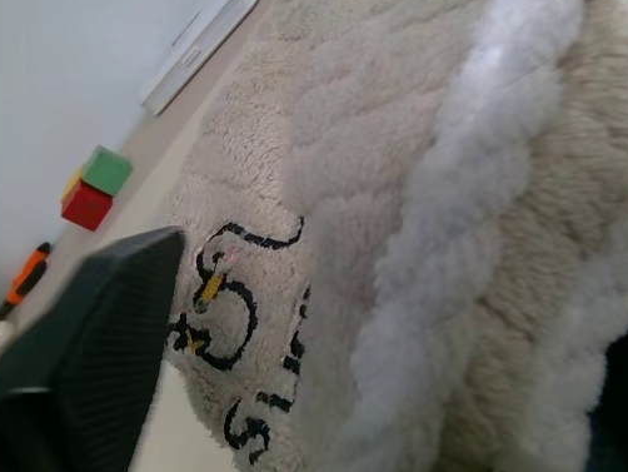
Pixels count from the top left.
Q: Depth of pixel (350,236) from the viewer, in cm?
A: 7.1
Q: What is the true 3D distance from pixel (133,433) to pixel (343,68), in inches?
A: 2.8
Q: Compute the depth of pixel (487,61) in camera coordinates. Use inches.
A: 2.4
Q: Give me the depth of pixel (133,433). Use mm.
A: 76
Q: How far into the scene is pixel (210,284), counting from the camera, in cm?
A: 10.6
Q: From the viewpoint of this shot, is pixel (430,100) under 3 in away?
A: Yes.
